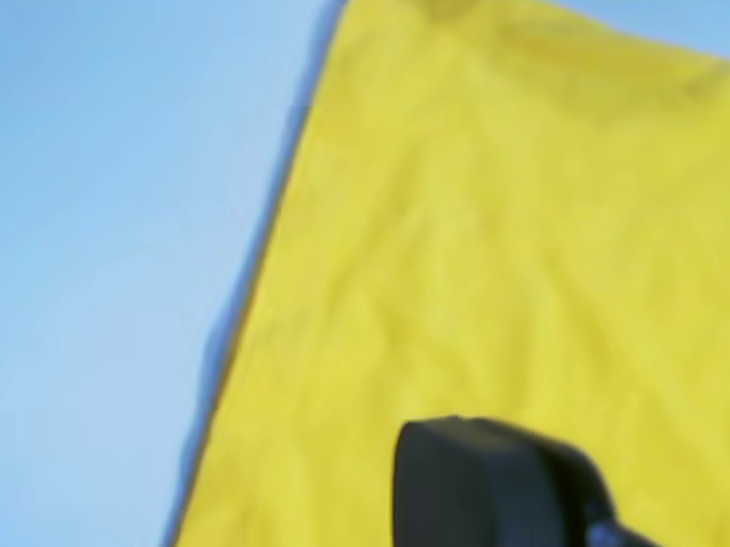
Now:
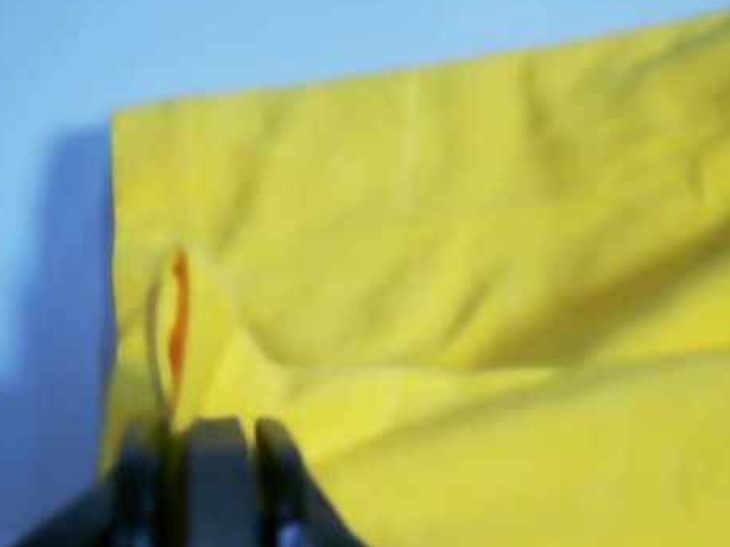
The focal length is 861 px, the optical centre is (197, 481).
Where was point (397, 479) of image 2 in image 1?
out of view
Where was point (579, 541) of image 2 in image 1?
out of view
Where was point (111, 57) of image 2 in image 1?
[110, 533]
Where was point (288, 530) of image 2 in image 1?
on the gripper
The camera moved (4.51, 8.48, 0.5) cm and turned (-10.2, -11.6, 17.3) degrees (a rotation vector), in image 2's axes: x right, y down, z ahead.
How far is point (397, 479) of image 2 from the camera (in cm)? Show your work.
Same point in image 1: out of view, so can't triangulate
Depth ≈ 17.0 cm
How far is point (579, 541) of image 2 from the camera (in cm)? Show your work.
Same point in image 1: out of view, so can't triangulate
Depth ≈ 17.0 cm
